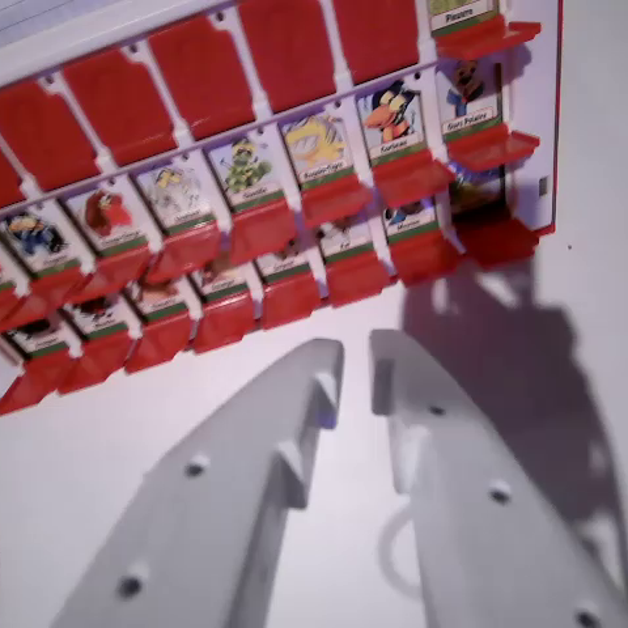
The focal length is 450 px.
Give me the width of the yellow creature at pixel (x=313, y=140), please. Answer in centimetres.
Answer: Maybe 2.0cm.
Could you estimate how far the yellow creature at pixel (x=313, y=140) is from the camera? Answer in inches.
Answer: I'd estimate 7.3in.
